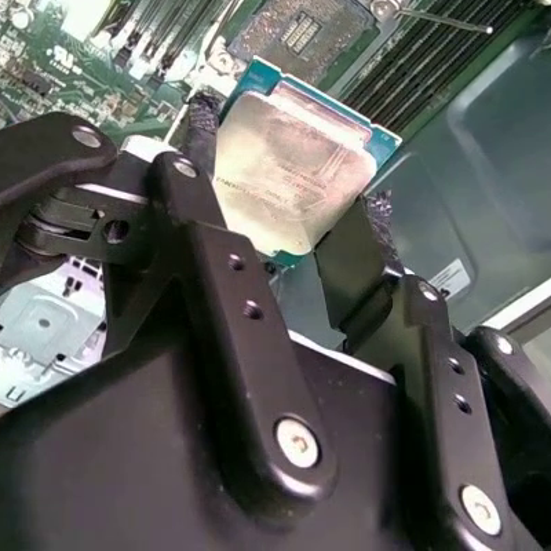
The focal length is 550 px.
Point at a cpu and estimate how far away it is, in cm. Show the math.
Pixel: (295, 172)
Edges: (219, 125), (348, 206)
Span in the image = sqrt((348 - 219)^2 + (206 - 125)^2) = 152 px
True span: about 4.2 cm
Distance from the camera = focal length * true span / span in the image = 550 * 4.2 / 152 = 15.2 cm
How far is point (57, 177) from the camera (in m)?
0.09
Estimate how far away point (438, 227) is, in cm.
25.9
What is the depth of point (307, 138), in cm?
13.7
